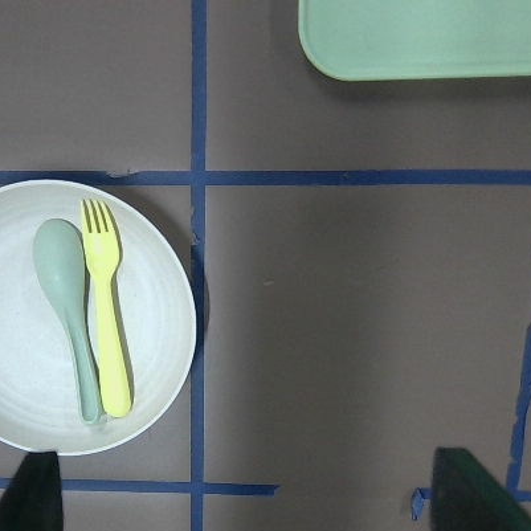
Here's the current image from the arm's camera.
Q: From fingertips to the fork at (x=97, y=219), what's the distance?
(A) 37.9 inches
(B) 11.6 inches
(C) 21.0 inches
A: B
